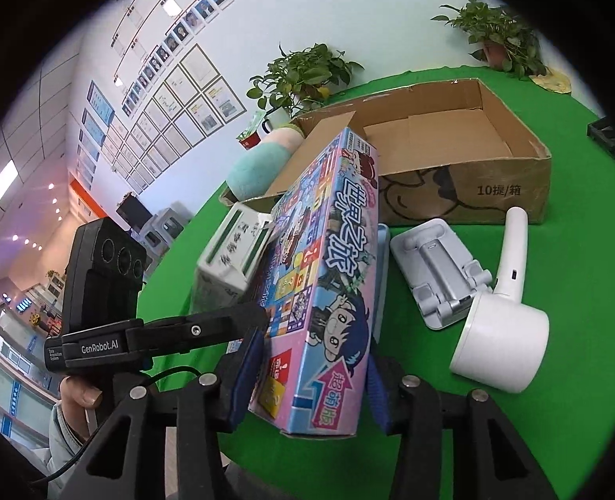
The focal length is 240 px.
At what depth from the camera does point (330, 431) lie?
74 mm

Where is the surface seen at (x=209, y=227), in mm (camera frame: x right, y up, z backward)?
(-227, 56, -533)

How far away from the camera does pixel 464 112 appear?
13.99 inches

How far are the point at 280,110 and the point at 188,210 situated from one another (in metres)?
2.08

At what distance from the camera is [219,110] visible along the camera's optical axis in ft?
4.37

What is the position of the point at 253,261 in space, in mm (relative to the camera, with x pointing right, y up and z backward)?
(-36, -8, -161)

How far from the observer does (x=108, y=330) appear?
89mm

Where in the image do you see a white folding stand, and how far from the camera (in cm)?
[445, 272], 17.2 cm

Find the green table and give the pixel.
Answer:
(562, 416)

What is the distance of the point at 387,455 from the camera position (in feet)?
0.39

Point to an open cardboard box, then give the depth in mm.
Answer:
(504, 185), 148 mm

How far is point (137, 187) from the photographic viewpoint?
2428 millimetres

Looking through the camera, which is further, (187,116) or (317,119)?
(187,116)

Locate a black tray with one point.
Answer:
(607,134)

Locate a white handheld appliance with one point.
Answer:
(504, 335)

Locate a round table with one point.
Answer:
(563, 272)

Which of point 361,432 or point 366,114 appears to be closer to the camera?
point 361,432

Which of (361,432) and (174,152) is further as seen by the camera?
(174,152)

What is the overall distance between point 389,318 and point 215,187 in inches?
81.31

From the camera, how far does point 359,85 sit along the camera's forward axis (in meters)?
0.98

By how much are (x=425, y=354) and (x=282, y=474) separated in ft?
0.51

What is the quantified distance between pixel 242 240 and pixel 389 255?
0.14 metres

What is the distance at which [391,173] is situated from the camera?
0.19m
